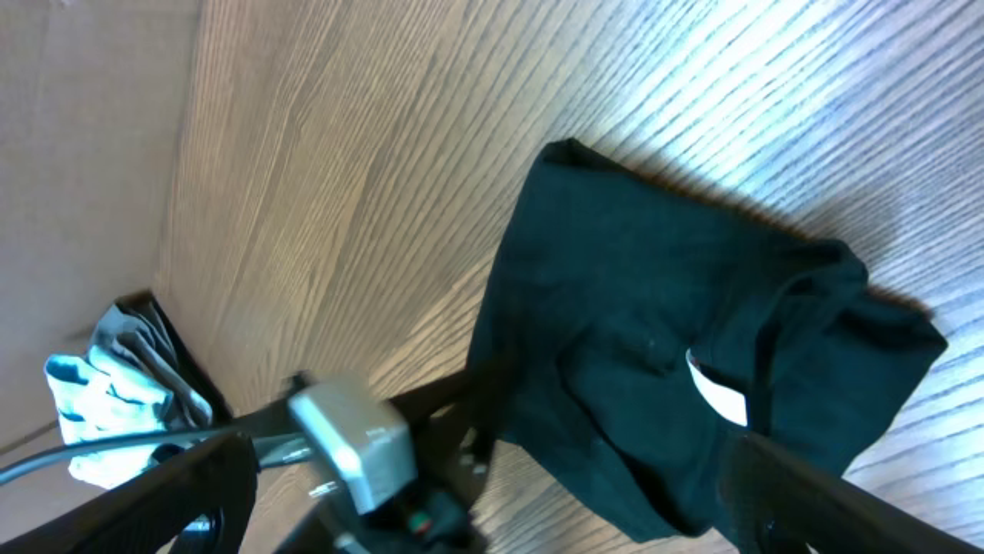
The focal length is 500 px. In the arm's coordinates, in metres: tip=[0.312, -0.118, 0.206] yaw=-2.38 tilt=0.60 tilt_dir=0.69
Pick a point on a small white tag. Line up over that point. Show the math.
Small white tag: pixel (723, 397)
Going straight down, the gripper lands at: (712, 227)
Gap right in the image ≈ 0.023 m
Gap up in the image ≈ -0.069 m
Image right, in the arm's axes = (cos(yaw), sin(yaw)) = (cos(-2.38), sin(-2.38)) = (-0.724, -0.690)
Image up, in the arm's axes = (-sin(yaw), cos(yaw)) = (0.690, -0.724)
Move = gap right * image right + gap up * image up = 0.023 * (-0.724, -0.690) + (-0.069) * (0.690, -0.724) = (-0.064, 0.034) m
Goal = tip + move = (0.312, -0.118) + (-0.064, 0.034) = (0.248, -0.084) m
Distance to move = sqrt((-0.064)^2 + 0.034^2) = 0.072 m
Lined up before the move (within 0.02 m)? 0.072 >= 0.02, so no
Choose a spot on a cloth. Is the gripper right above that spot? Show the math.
Cloth: pixel (640, 276)
Going straight down, the gripper lands at: (712, 227)
Gap right in the image ≈ -0.028 m
Gap up in the image ≈ -0.028 m
Image right, in the arm's axes = (cos(yaw), sin(yaw)) = (cos(-2.38), sin(-2.38)) = (-0.724, -0.690)
Image up, in the arm's axes = (-sin(yaw), cos(yaw)) = (0.690, -0.724)
Move = gap right * image right + gap up * image up = -0.028 * (-0.724, -0.690) + (-0.028) * (0.690, -0.724) = (0.001, 0.040) m
Goal = tip + move = (0.312, -0.118) + (0.001, 0.040) = (0.313, -0.078) m
Distance to move = sqrt(0.001^2 + 0.040^2) = 0.040 m
Lined up (within 0.02 m)? 0.040 >= 0.02, so no
